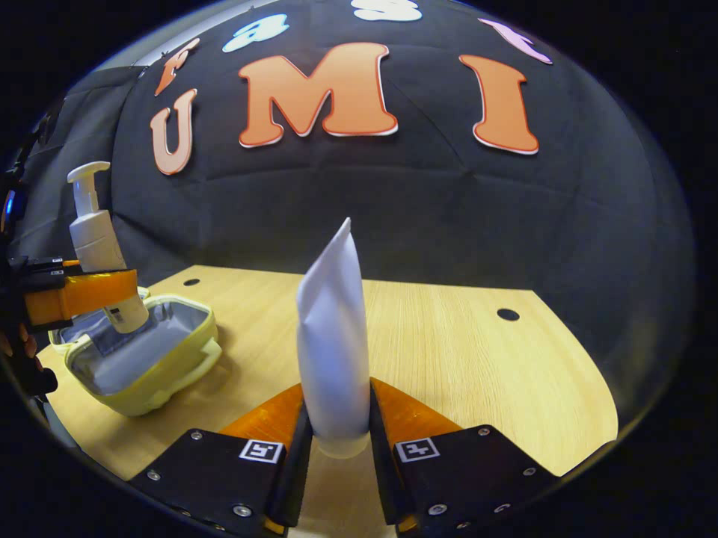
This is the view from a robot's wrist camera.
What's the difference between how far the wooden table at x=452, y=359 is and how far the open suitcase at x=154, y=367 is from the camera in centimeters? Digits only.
15.8
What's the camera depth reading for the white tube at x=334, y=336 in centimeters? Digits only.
9.2
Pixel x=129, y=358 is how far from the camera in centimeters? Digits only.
25.4
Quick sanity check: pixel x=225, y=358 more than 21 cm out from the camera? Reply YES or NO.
YES
